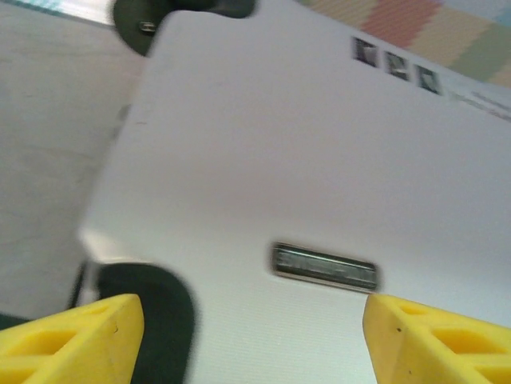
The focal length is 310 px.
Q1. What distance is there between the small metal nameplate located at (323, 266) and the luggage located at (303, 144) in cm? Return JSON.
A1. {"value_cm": 6.7}

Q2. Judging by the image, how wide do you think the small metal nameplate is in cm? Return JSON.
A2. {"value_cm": 1.4}

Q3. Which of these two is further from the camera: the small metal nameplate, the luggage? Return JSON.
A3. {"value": "luggage"}

